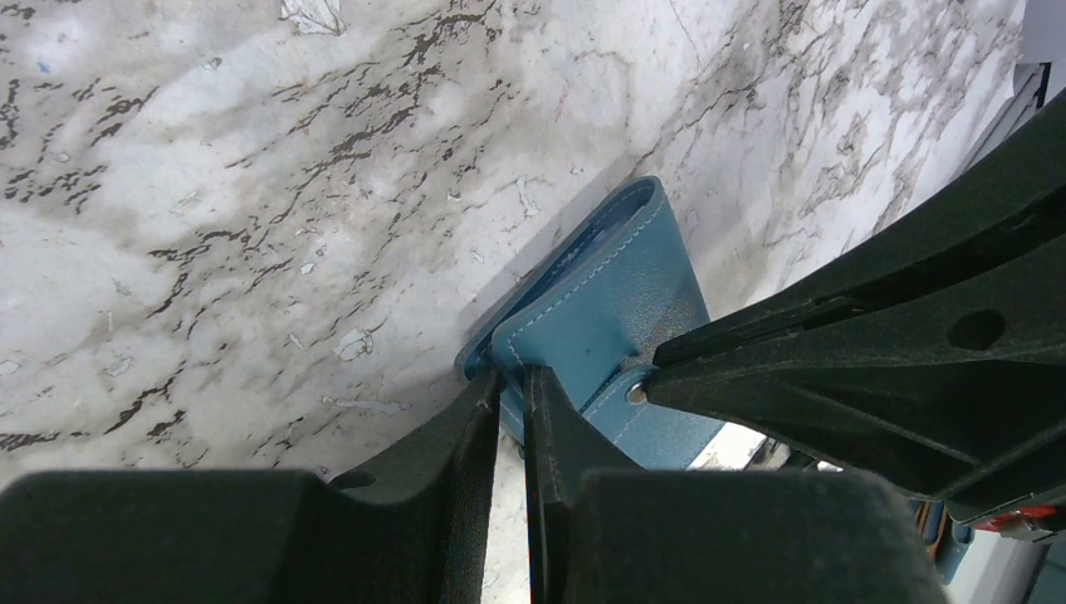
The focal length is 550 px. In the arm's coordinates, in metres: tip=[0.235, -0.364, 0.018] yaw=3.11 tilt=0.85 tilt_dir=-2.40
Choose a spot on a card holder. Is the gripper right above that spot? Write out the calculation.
Card holder: pixel (604, 296)
Going straight down, the gripper lands at: (495, 367)
Error right in the picture ≈ 0.024 m
Error up in the picture ≈ 0.020 m
Picture right, in the arm's axes = (cos(yaw), sin(yaw)) = (cos(3.11), sin(3.11)) = (-1.000, 0.032)
Picture up, in the arm's axes = (-sin(yaw), cos(yaw)) = (-0.032, -1.000)
Move = error right × picture right + error up × picture up = 0.024 × (-1.000, 0.032) + 0.020 × (-0.032, -1.000) = (-0.025, -0.019) m
Goal = tip + move = (0.235, -0.364) + (-0.025, -0.019) = (0.210, -0.383) m
Length of the move = √((-0.025)² + (-0.019)²) = 0.031 m
Lined up (within 0.02 m)? 0.031 ≥ 0.02, so no
